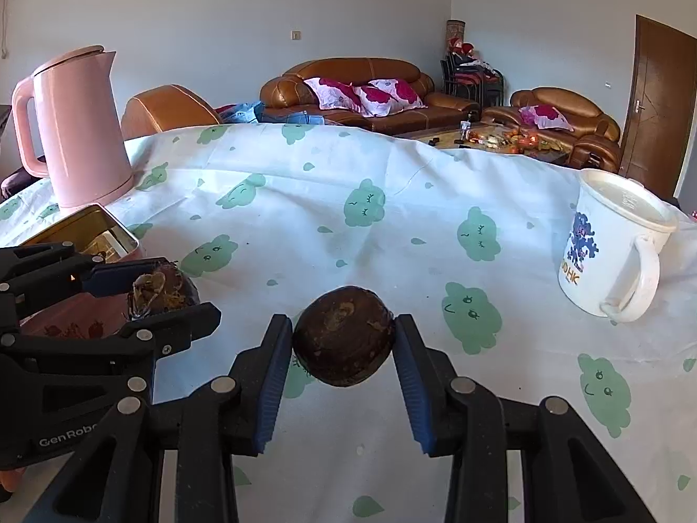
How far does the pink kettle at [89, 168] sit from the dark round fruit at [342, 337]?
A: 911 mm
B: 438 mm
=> B
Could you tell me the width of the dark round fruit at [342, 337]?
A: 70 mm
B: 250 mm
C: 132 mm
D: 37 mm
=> D
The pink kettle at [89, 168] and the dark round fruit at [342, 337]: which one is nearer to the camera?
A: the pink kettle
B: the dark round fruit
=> B
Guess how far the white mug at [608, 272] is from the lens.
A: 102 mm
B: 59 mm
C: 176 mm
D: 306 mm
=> C
